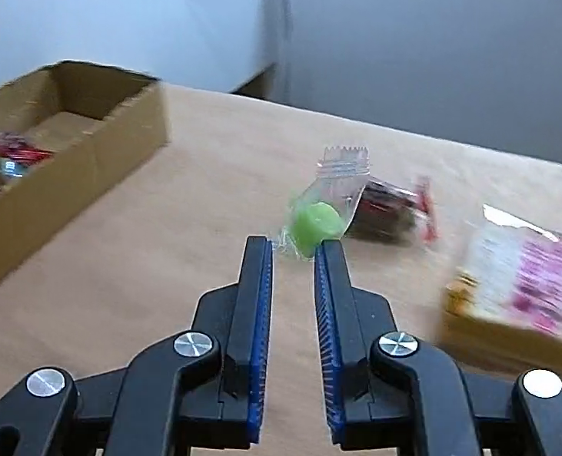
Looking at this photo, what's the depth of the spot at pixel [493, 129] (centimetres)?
78.3 cm

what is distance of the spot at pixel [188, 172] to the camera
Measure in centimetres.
39.7 cm

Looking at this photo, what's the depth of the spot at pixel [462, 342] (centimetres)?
24.0 cm

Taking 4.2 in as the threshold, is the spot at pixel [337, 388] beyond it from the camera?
no

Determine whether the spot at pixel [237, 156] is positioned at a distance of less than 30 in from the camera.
yes

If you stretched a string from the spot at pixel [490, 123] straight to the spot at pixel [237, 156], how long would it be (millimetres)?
566 mm

